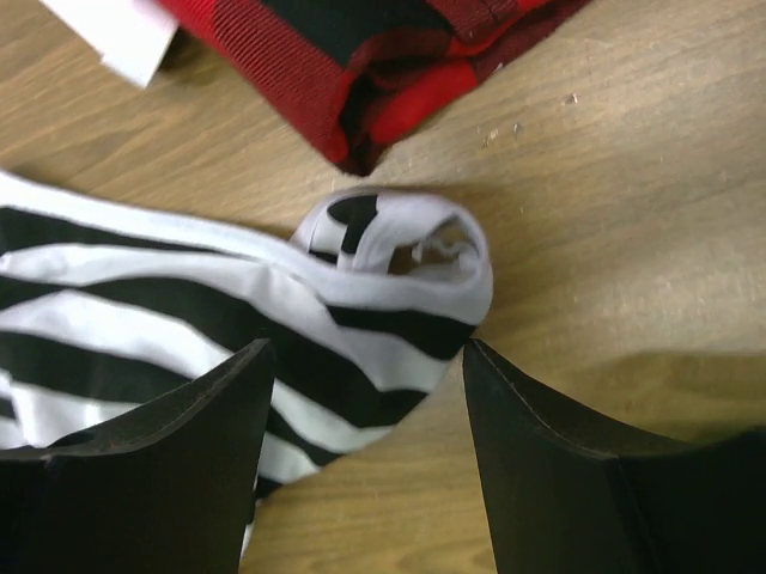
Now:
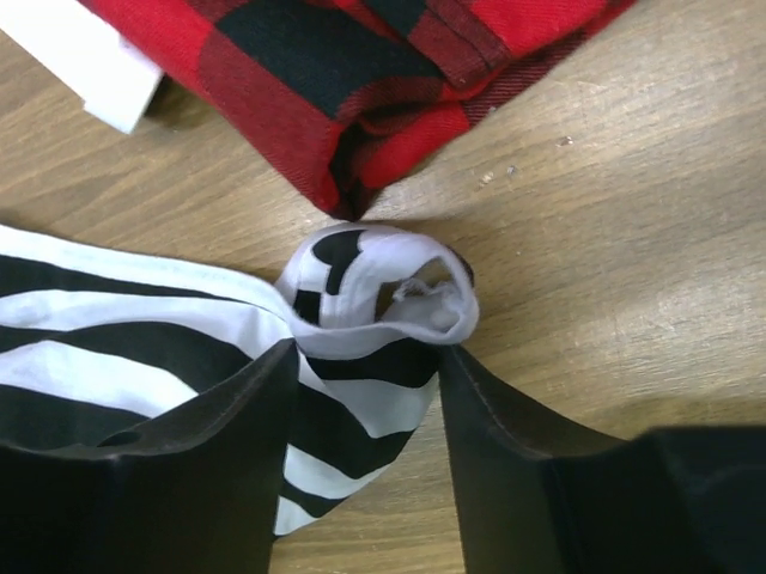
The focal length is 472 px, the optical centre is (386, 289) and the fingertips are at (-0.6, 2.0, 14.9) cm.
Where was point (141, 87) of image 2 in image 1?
[158, 40]
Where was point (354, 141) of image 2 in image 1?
[365, 95]
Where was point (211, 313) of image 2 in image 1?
[223, 270]
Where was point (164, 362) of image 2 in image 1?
[181, 313]
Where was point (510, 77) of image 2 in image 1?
[518, 33]
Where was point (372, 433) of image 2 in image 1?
[381, 386]
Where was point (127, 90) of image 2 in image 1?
[142, 43]
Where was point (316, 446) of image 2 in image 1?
[324, 394]
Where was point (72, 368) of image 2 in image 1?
[91, 319]
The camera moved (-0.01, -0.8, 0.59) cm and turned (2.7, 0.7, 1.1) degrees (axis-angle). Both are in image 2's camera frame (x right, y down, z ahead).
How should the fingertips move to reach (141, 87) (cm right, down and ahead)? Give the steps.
In image 1: (158, 40)
Lens distortion: too large to triangulate
Estimated depth ~ 14.2 cm
Right of the camera ~ -7.5 cm
Down from the camera ~ -6.2 cm
Offset = (right, down, depth) - fingertips = (-7.5, -6.2, 14.2) - (-0.6, 2.0, 14.9) = (-6.9, -8.2, -0.7) cm
Between the fingers? no
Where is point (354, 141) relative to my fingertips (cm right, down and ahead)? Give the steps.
In image 1: (365, 95)
Lens distortion: small
Corrected for the turn = (365, 95) rotated by (-2.7, -0.7, -1.1) degrees = (356, 121)
Shift in y = 121 - 141 = -20 px
Pixels from centre = 121 - 289 = -168 px
Depth = (focal length * move down - pixels from centre * move ahead) / shift = (472 * (-0.8) - (-168) * 0.59) / (-20) = (-377.6 - (-99.12)) / (-20) = -278.48 / (-20) = 13.9 cm
Right of the camera = (x - centre x) * depth / focal length = (354 - 386) * 13.9 / 472 = -0.9 cm
Down from the camera = (y - centre y) * depth / focal length = (141 - 289) * 13.9 / 472 = -4.4 cm
Offset = (right, down, depth) - fingertips = (-0.9, -4.4, 13.9) - (-0.6, 2.0, 14.9) = (-0.3, -6.4, -1.0) cm
Between the fingers? no
